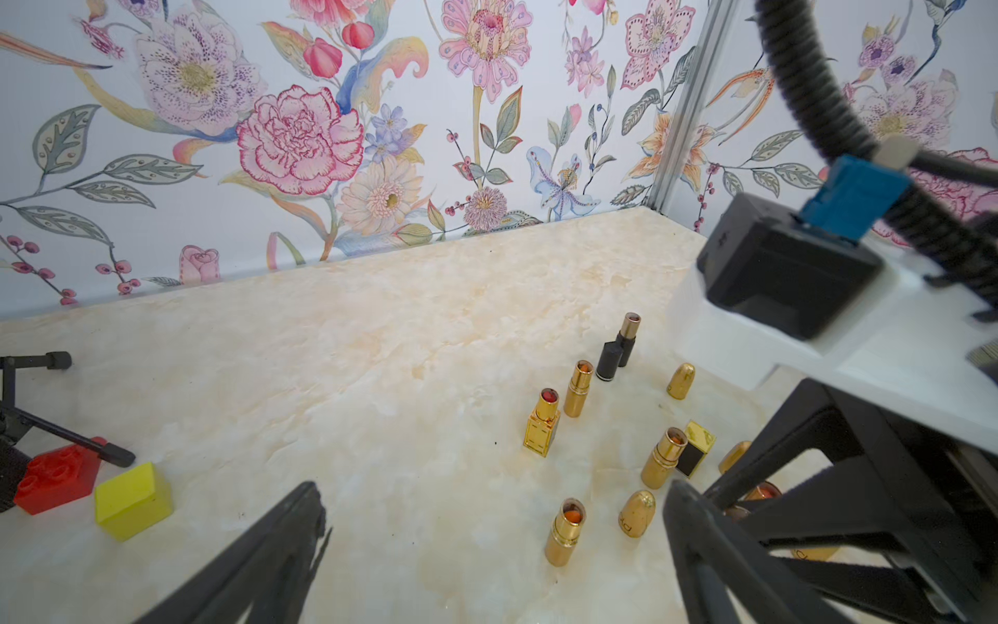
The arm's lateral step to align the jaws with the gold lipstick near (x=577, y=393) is 8.0 centimetres to the right.
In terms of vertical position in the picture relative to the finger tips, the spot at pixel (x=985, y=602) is further down.
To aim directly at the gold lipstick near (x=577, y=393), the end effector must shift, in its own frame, down.
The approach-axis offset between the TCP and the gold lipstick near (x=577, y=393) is 20.2 centimetres.
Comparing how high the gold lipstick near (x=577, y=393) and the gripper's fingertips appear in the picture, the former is higher.
